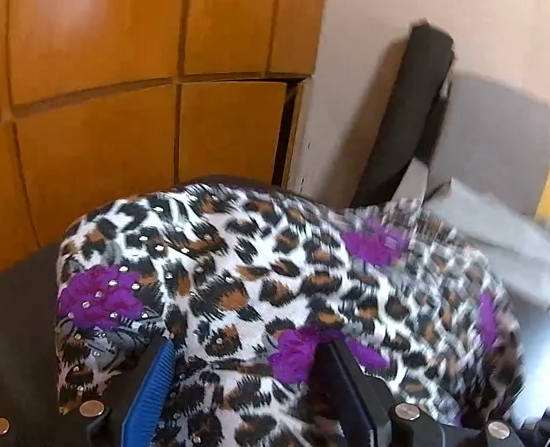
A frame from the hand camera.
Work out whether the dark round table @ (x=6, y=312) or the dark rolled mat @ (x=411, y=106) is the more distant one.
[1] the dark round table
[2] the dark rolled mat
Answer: [2]
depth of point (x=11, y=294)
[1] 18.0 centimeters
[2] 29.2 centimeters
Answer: [2]
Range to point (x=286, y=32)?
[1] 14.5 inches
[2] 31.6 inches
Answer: [2]
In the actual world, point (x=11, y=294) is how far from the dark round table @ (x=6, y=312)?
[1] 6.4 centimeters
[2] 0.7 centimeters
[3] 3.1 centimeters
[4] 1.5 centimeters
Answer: [3]
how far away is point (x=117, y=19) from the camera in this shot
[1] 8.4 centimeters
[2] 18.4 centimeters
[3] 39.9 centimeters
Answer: [3]
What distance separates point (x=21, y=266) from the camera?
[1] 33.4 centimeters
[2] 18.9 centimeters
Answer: [1]
